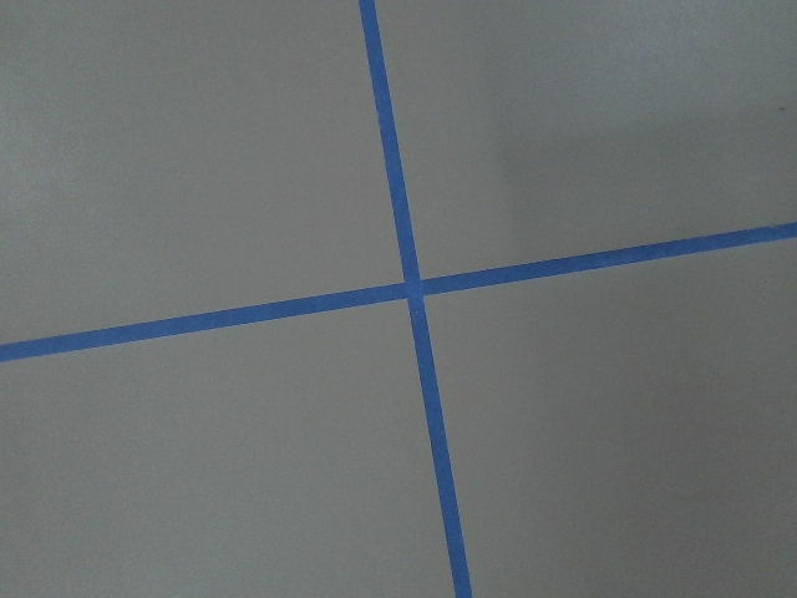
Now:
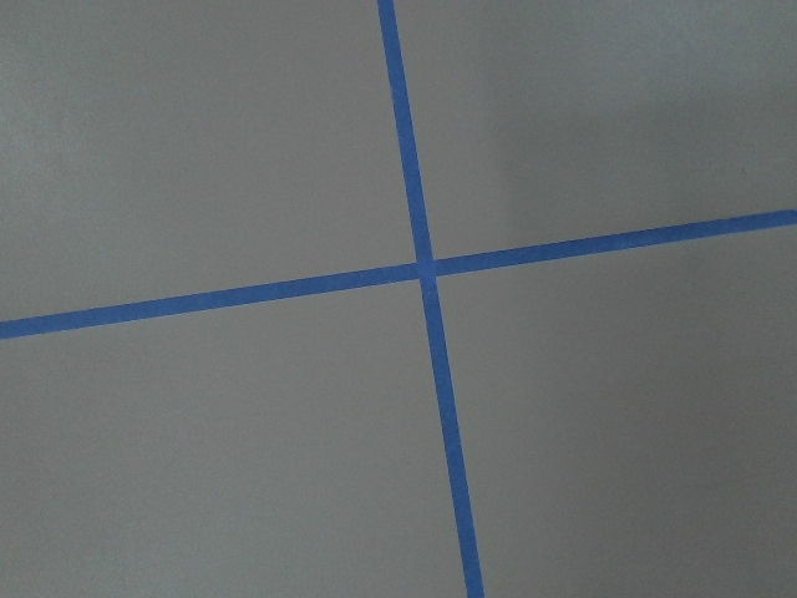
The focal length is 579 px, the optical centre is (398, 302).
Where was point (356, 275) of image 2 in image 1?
[345, 295]
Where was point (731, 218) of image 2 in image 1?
[721, 233]
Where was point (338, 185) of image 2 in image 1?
[326, 206]
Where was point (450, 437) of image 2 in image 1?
[439, 456]
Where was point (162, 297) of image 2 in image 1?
[155, 319]
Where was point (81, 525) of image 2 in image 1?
[78, 543]
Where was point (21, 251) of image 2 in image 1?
[19, 275]
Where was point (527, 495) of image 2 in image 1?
[517, 513]
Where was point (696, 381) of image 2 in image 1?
[688, 398]
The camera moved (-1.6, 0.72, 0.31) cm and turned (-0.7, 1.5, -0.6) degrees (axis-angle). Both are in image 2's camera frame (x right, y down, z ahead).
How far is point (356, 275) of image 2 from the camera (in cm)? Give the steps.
In image 1: (345, 295)
Lens distortion: small
Corrected for the turn = (345, 295) rotated by (0.7, -1.5, 0.6) degrees = (330, 287)
Parallax in x = 330 - 356 = -26 px
Pixels from centre = 330 - 398 = -68 px
Depth = (focal length * move right - pixels from centre * move ahead) / parallax = (579 * (-1.6) - (-68) * 0.31) / (-26) = (-926.4 - (-21.08)) / (-26) = -905.32 / (-26) = 34.8 cm
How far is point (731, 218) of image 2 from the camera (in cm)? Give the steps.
In image 1: (721, 233)
Lens distortion: small
Corrected for the turn = (721, 233) rotated by (0.7, -1.5, 0.6) degrees = (703, 230)
Parallax in x = 703 - 731 = -28 px
Pixels from centre = 703 - 398 = 305 px
Depth = (focal length * move right - pixels from centre * move ahead) / parallax = (579 * (-1.6) - 305 * 0.31) / (-28) = (-926.4 - 94.55) / (-28) = -1020.95 / (-28) = 36.5 cm
